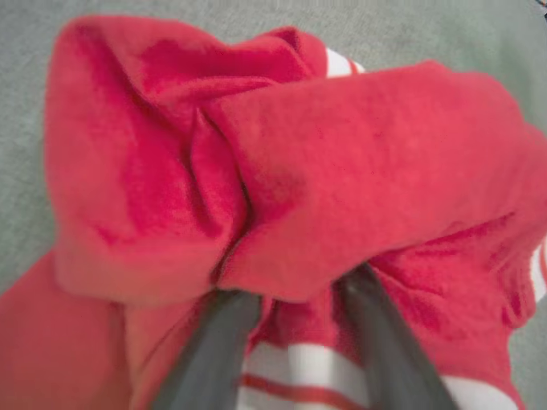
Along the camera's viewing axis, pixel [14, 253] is 91 millimeters out.
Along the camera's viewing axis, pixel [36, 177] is 97 millimeters out.
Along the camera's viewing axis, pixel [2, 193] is 94 millimeters out.
